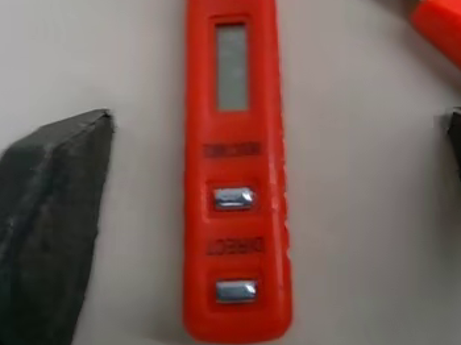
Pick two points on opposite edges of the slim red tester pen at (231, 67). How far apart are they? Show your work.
Actual span ~ 1.8 cm
Edge pixels: (186, 67), (279, 67)
Apparent span = 279 - 186 = 93 px
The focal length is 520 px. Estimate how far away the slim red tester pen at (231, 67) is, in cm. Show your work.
Depth = focal length * actual span / apparent span = 520 * 1.8 / 93 = 10.1 cm
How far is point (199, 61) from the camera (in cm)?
10.0
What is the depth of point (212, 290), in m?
0.088
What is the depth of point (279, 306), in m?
0.087
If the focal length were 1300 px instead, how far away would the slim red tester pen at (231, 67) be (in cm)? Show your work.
Depth = focal length * actual span / apparent span = 1300 * 1.8 / 93 = 25.2 cm
